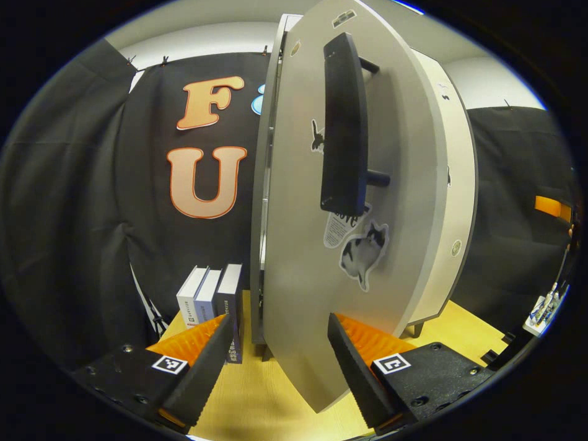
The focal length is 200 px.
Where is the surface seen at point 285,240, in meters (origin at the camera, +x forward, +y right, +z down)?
(0.258, -0.011, 0.030)

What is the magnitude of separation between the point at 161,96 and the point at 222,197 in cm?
65.0

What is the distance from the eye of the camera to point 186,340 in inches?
3.35

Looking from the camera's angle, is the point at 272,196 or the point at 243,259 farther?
the point at 243,259

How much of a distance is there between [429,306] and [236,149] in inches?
32.82

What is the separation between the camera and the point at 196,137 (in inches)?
24.47

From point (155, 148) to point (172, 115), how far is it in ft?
0.579

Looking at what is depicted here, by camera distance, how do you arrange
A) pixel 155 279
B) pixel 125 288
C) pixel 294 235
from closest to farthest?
pixel 294 235 → pixel 125 288 → pixel 155 279

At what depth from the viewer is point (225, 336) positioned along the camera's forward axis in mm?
114

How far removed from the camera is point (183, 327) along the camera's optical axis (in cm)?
45.6

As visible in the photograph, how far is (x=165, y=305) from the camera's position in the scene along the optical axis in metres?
0.714

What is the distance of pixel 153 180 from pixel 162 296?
598mm

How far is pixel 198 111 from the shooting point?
1.997ft

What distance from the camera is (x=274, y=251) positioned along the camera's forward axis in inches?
11.49

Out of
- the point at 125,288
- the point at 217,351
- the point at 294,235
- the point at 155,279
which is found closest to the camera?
the point at 217,351

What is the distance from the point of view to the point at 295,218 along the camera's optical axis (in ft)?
0.761

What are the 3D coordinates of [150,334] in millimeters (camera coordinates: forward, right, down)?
(615, -693, 639)

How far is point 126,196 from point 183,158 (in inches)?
11.60

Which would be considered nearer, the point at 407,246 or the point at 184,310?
the point at 407,246

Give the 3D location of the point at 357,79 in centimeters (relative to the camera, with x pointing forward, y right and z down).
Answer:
(8.8, 4.1, -9.9)

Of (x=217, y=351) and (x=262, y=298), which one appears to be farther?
(x=262, y=298)

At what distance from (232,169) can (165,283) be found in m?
0.637

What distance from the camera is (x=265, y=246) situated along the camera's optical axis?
32.9 centimetres
